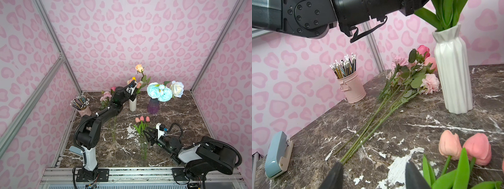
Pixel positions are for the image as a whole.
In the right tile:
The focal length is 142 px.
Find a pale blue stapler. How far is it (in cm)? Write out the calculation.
Location: (278, 153)
Endpoints: (273, 178), (284, 132)
Size in pixels = sqrt((284 - 273)^2 + (178 - 132)^2) = 47 px
True size: about 13.7 cm
Distance from the camera = focal length * true size / size in pixels = 142 * 13.7 / 47 = 41.4 cm
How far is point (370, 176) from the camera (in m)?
0.283
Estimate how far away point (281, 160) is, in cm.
40.2
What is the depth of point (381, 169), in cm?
28.7
